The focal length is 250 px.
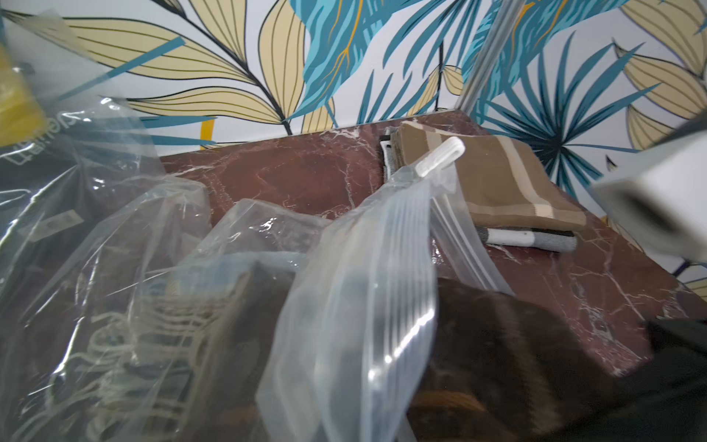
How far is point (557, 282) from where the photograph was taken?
38.5 cm

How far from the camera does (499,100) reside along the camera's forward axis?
2.199ft

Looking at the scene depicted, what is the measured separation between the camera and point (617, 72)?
0.47 m

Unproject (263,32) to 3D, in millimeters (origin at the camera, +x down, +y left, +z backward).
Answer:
(-271, 137, -380)

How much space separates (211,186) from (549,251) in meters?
0.56

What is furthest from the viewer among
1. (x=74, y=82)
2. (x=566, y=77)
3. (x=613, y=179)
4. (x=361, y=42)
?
(x=566, y=77)

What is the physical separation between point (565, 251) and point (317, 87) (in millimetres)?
521

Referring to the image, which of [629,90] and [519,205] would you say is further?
[629,90]

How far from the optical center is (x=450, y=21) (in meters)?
0.54

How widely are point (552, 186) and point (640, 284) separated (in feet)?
0.66

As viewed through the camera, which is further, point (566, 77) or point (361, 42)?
point (566, 77)

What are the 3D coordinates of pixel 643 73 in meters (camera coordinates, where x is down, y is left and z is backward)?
(-0.248, -0.524, -0.444)

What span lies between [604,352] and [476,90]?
0.64m

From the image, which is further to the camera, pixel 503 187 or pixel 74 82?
pixel 503 187

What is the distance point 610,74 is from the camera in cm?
48.0

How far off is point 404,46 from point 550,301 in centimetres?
51.7

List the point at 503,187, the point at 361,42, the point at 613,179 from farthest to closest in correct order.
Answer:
the point at 361,42 → the point at 503,187 → the point at 613,179

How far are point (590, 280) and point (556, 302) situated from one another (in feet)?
0.31

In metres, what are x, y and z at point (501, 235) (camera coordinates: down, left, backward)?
(0.023, -0.236, -0.394)

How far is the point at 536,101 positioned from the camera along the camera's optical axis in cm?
59.9

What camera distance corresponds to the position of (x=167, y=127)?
0.40 meters

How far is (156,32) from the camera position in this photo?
1.047 ft

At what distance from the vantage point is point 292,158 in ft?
1.46
